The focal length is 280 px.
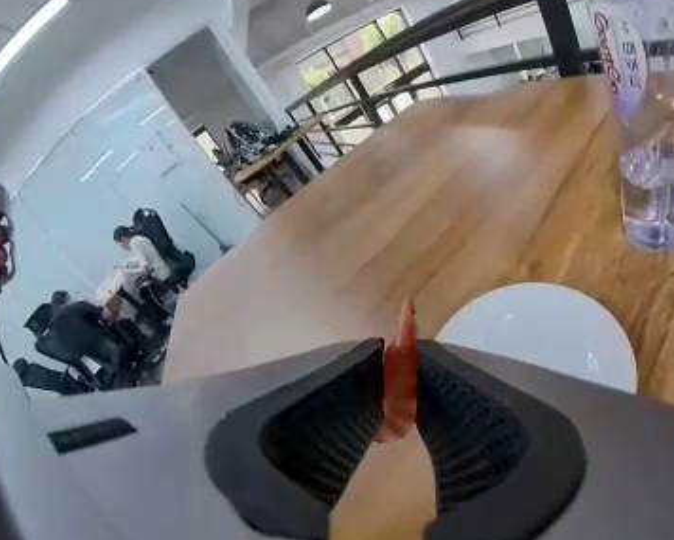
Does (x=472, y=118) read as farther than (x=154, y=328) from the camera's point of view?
No

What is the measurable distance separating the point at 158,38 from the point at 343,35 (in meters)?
4.091

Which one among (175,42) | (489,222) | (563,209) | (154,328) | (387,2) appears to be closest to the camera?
(563,209)

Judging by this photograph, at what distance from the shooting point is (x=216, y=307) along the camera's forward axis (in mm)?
601

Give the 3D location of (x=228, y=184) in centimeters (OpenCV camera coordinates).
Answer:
(-118.2, -86.0, 297.4)

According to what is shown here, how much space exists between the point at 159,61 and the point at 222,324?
3176 millimetres

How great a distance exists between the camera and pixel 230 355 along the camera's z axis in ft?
1.471

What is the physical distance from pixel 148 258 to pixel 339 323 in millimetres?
2805

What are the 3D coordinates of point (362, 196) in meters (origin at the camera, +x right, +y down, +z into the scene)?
(0.046, -0.140, 0.536)

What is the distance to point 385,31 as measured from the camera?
480.0cm

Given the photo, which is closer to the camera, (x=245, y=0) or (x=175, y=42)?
(x=245, y=0)

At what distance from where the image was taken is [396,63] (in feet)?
17.338

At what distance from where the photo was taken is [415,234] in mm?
355

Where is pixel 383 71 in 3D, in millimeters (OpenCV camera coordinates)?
(862, -4354, 5308)

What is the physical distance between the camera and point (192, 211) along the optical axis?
2.988 m

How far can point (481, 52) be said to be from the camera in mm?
4659

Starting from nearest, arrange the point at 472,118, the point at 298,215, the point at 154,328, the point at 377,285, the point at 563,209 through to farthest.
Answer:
the point at 563,209 → the point at 377,285 → the point at 472,118 → the point at 298,215 → the point at 154,328

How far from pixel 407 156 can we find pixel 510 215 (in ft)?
1.067

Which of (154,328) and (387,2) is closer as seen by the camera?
(154,328)

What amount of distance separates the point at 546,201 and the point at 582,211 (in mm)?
41

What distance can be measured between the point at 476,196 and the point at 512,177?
2.07 inches

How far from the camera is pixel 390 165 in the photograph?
0.553 metres

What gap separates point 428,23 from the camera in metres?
0.613
